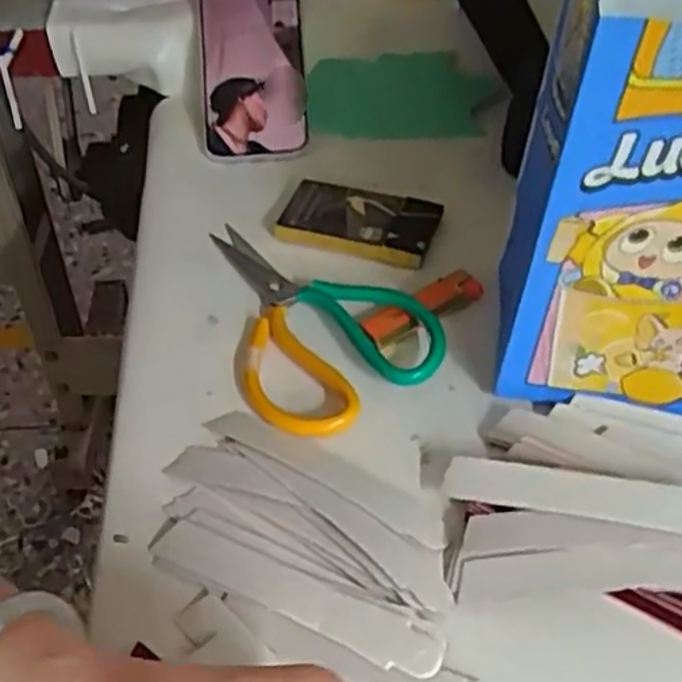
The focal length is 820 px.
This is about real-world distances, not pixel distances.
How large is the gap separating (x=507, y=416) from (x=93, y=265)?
1332 millimetres

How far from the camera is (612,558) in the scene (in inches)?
14.71

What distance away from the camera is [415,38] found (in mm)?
661

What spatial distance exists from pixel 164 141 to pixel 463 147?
0.224m

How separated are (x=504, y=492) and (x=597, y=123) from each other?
170 millimetres

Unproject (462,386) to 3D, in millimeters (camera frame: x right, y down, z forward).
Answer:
(66, 29, 471)

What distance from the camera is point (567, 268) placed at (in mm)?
396

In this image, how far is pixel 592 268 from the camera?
39.6 centimetres

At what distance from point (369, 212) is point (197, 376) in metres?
0.167

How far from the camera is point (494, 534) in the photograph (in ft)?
1.284

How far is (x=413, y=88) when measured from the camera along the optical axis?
66.0 centimetres

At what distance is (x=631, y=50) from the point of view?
0.316 metres

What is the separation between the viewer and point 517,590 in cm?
37.4

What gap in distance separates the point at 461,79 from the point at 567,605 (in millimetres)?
420

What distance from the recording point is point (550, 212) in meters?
0.370

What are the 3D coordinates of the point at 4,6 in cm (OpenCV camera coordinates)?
(-28.3, -27.4, 69.4)

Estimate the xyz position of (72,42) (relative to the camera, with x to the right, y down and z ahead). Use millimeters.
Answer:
(-219, -235, 671)
